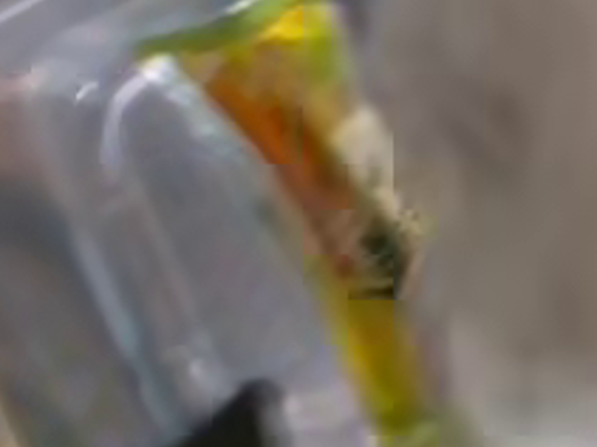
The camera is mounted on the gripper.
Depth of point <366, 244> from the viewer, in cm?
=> Measured from the camera, point <366, 244> is 19.8 cm away.
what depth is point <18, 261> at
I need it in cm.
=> The image puts point <18, 261> at a depth of 28.7 cm.
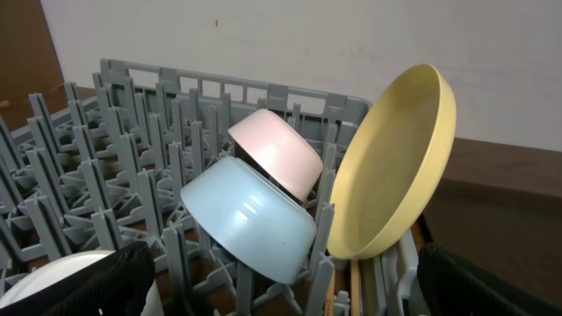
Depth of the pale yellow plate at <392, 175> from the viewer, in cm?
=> Measured from the camera, the pale yellow plate at <392, 175> is 28.2 cm away.
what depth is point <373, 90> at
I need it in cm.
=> The image puts point <373, 90> at a depth of 58.1 cm.
